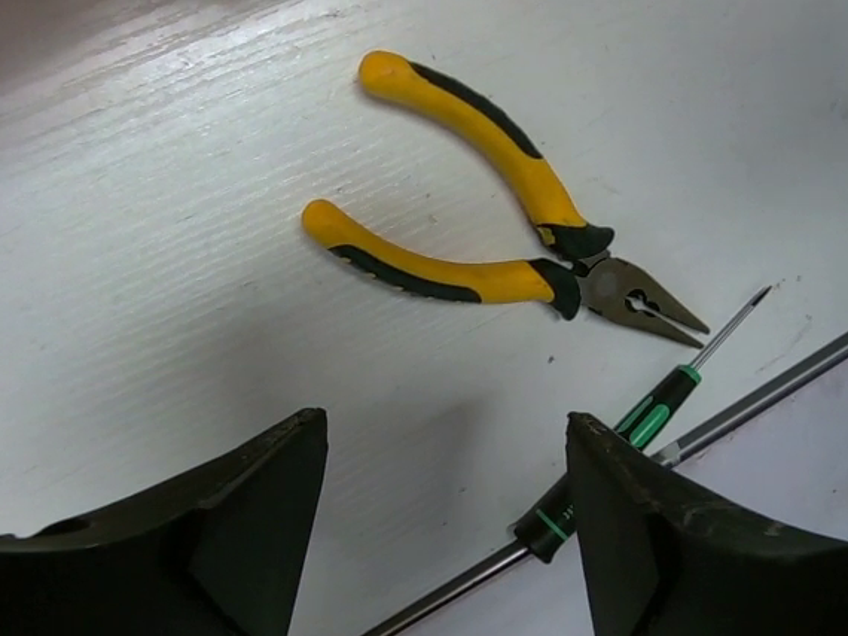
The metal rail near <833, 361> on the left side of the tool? No
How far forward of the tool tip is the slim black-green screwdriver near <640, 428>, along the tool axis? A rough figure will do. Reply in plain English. Ignoring sideways offset, the slim black-green screwdriver near <640, 428> is ahead of the fingertips along the gripper's axis by 5 cm.
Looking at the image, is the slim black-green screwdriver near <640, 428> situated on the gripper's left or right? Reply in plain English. The slim black-green screwdriver near <640, 428> lies to the gripper's right.
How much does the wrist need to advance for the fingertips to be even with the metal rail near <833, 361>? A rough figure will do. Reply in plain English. Along where the gripper points, the separation between its tips and the metal rail near <833, 361> is 9 cm.
